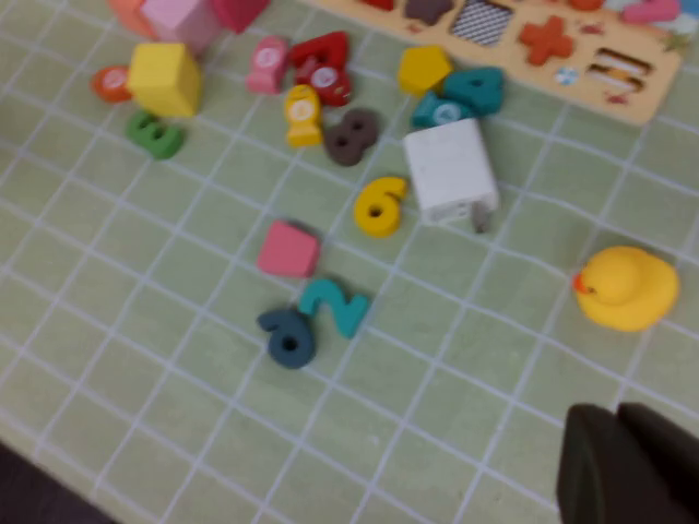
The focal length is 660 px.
Prompt: Camera-to-duck at (x=625, y=286) range?
A. 191 mm
B. 350 mm
C. 104 mm
Response: B

Prompt: What's the depth of point (x=133, y=250) in this frame?
A. 449 mm
B. 156 mm
C. 265 mm
Response: A

Prompt: Depth reading at point (x=168, y=34)?
A. 243 mm
B. 466 mm
Response: B

Prompt: I'm checking: point (x=75, y=425) further than 310 mm from the camera?
A. No
B. Yes
Response: B

Prompt: Estimate depth: point (x=334, y=37).
A. 464 mm
B. 222 mm
Response: A

